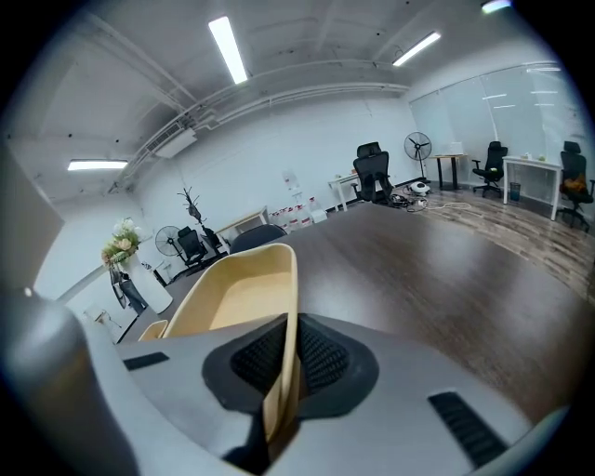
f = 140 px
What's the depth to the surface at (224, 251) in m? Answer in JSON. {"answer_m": 3.25}
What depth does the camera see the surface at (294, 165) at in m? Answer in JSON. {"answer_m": 2.78}
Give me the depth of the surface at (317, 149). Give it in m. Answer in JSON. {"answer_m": 2.70}
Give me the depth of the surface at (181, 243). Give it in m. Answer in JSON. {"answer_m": 2.67}
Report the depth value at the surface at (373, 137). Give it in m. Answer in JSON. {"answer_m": 2.65}
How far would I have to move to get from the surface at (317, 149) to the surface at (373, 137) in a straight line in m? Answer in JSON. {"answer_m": 1.48}
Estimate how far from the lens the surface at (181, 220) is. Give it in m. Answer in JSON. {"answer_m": 2.89}
